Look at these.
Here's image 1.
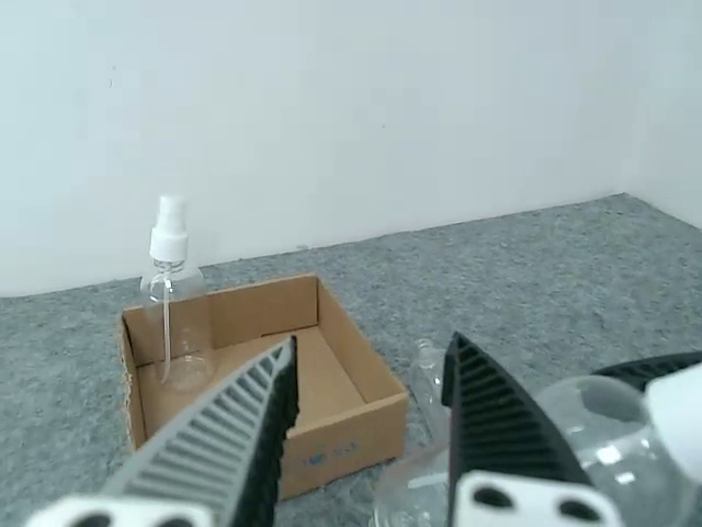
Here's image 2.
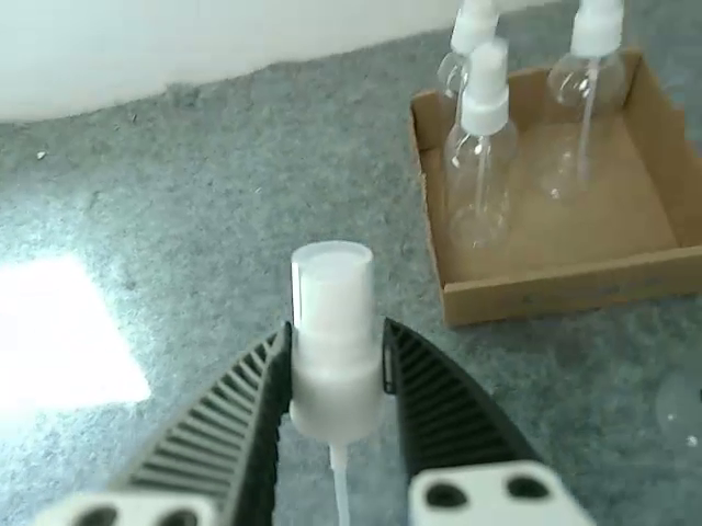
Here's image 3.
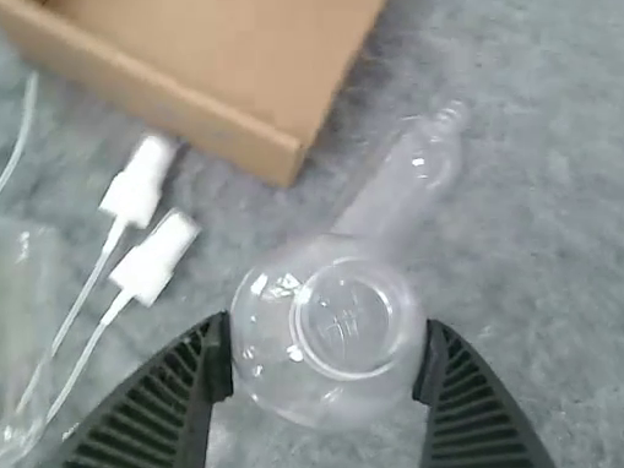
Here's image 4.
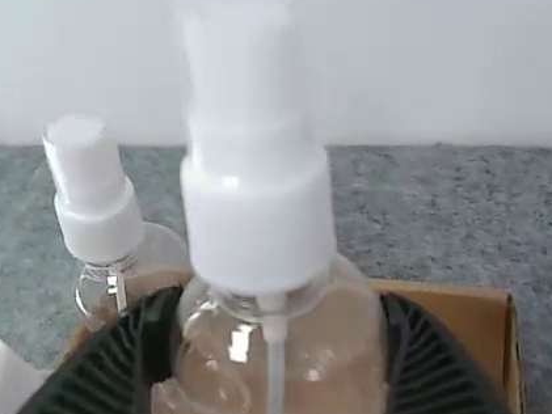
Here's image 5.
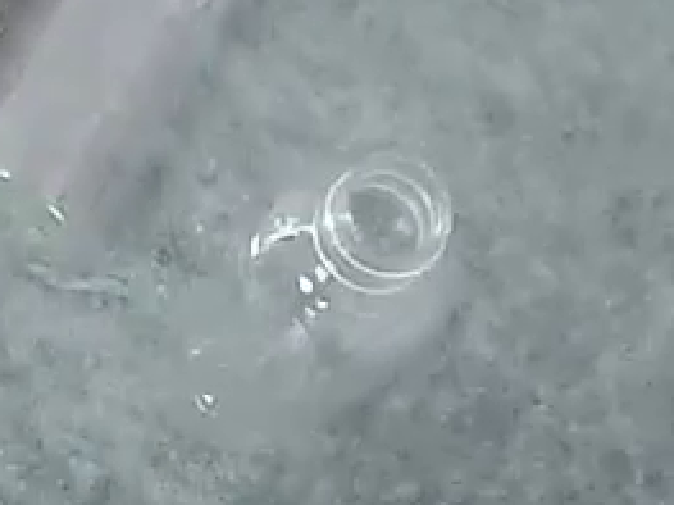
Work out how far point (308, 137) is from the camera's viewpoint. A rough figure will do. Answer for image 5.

around 31 centimetres

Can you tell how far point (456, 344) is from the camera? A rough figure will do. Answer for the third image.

around 12 centimetres

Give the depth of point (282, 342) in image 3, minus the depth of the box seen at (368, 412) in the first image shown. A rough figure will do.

-23 centimetres

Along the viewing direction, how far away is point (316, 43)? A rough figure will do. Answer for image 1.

around 53 centimetres

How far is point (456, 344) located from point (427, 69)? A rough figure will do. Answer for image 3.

around 22 centimetres

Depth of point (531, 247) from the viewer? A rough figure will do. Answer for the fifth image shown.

around 32 centimetres

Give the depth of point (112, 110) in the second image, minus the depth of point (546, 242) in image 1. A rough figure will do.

-16 centimetres

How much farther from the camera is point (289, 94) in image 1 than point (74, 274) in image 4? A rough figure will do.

21 centimetres

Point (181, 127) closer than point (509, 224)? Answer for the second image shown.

nope

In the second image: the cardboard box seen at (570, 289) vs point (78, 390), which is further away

point (78, 390)

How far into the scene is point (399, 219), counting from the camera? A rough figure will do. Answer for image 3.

around 28 centimetres

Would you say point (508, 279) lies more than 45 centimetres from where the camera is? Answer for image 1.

yep

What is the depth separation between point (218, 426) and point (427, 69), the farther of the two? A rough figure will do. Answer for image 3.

around 5 centimetres

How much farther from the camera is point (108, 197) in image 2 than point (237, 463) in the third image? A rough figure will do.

21 centimetres

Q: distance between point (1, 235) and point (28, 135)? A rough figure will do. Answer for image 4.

around 10 centimetres

